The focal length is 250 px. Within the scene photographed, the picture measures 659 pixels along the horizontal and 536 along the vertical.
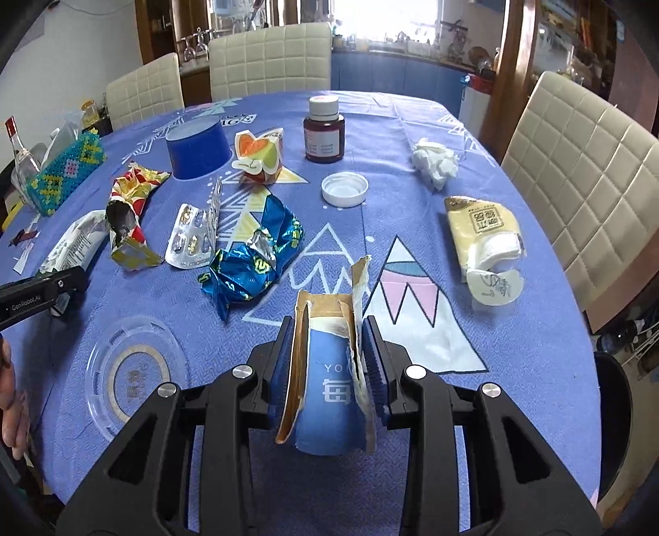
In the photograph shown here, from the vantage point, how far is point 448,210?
18.3 cm

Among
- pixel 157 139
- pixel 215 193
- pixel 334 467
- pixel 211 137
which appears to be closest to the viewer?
pixel 334 467

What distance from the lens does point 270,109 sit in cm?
40.5

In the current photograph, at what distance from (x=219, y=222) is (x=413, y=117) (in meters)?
0.369

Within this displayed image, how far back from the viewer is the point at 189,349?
0.433 feet

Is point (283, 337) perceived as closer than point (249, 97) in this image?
Yes

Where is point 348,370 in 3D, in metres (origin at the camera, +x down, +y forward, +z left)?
(0.047, 0.108, -0.009)

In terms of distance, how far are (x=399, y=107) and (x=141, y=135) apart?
0.588 metres

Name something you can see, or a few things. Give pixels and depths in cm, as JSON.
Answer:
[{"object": "torn blue paper cup", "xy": [325, 383], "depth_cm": 10.5}]

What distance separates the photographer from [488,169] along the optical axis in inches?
10.61

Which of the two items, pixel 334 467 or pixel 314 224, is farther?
pixel 314 224

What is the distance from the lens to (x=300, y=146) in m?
0.288

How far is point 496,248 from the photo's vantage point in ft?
0.450

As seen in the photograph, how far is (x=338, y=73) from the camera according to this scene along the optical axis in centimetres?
231.7

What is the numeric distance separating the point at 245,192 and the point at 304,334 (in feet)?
0.547

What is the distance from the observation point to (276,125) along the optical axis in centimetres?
34.5

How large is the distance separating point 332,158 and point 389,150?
7.7 cm

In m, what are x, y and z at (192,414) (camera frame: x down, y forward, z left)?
(0.046, 0.061, 0.042)
